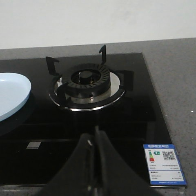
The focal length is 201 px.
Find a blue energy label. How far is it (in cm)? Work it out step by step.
Pixel: (163, 164)
Edge pixels: (147, 168), (179, 162)
Size in the image = √((179 − 147)² + (168 − 162)²) = 33 px
Real size ≈ 4.6 cm
Depth = focal length × real size ÷ size in the image = 201 × 4.6 ÷ 33 = 28.0 cm
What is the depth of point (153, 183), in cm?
26.7
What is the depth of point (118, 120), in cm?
36.8
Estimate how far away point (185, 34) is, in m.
0.670
